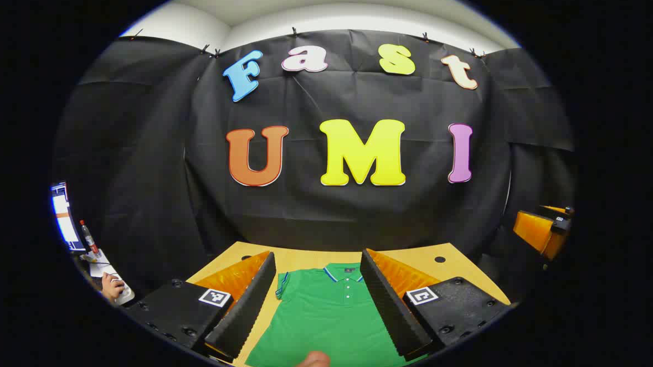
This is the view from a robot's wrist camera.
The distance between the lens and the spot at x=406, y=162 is 0.68 m.
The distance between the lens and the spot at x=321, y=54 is 0.71 m.
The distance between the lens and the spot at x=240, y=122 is 0.72 m.
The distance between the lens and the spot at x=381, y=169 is 0.69 m.
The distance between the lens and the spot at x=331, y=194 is 0.70 m.
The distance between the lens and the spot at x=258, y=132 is 0.73 m.
